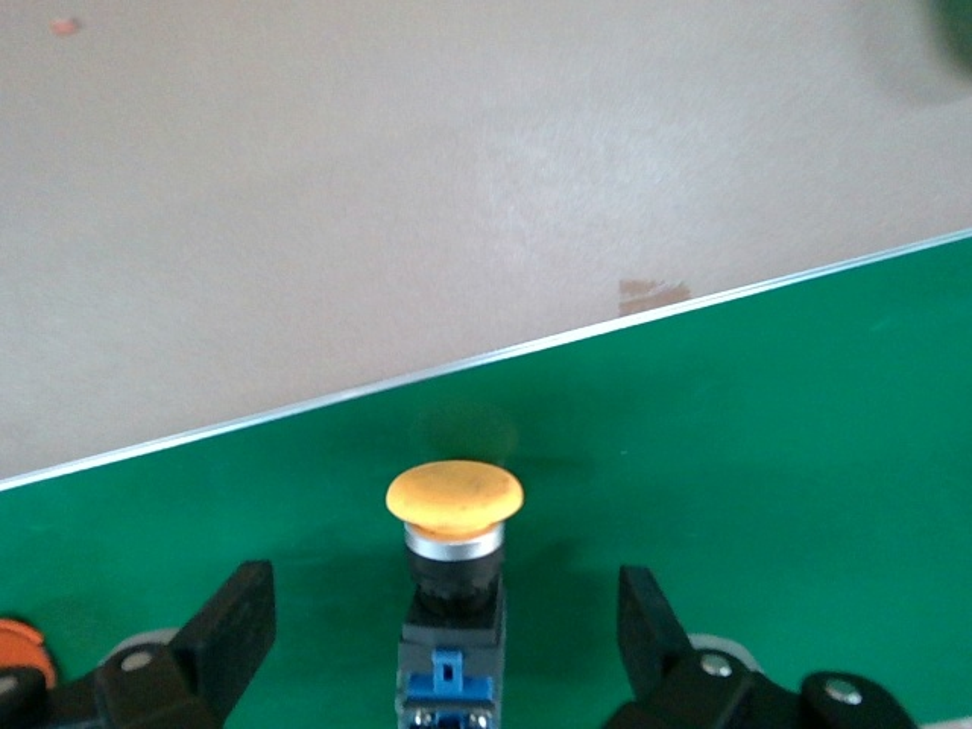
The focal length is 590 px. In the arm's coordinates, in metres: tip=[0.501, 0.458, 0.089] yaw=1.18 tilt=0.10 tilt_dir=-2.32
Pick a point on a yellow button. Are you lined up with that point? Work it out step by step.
Yellow button: at (456, 503)
Spot straight below the gripper: (451, 580)
Error right in the image: about 0.002 m
Error up in the image: about 0.024 m
Image right, in the arm's axes = (cos(yaw), sin(yaw)) = (cos(1.18), sin(1.18)) = (0.381, 0.925)
Image up, in the arm's axes = (-sin(yaw), cos(yaw)) = (-0.925, 0.381)
Move = error right * image right + error up * image up = 0.002 * (0.381, 0.925) + 0.024 * (-0.925, 0.381) = (-0.021, 0.011) m
Target = tip + move = (0.501, 0.458) + (-0.021, 0.011) = (0.480, 0.469) m
Distance to move = sqrt((-0.021)^2 + 0.011^2) = 0.024 m
Lined up (within 0.02 m)? 0.024 >= 0.02, so no
